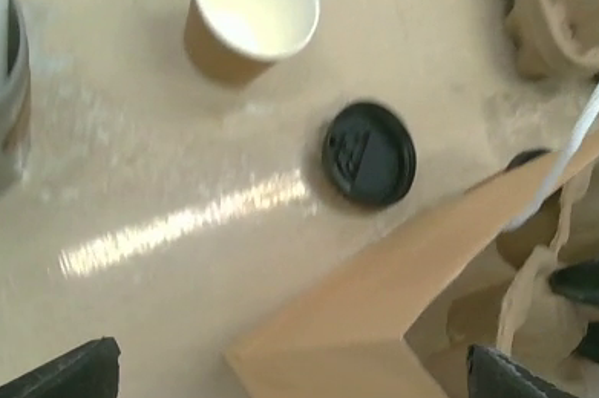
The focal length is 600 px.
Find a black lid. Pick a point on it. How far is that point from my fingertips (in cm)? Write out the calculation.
Where the fingertips would meet: at (289, 353), depth ≈ 14.8 cm
Black lid: at (368, 149), depth ≈ 51.2 cm
Ahead = object depth - fingertip depth = 51.2 - 14.8 = 36.4 cm
Right of the fingertips ≈ 4.8 cm
Down from the fingertips ≈ -11.4 cm
Distance = √(ahead² + right² + down²) = √(36.4² + 4.8² + (-11.4)²) = 38.4 cm
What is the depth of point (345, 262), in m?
0.499
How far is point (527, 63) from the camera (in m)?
0.590
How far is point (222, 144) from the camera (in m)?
0.468
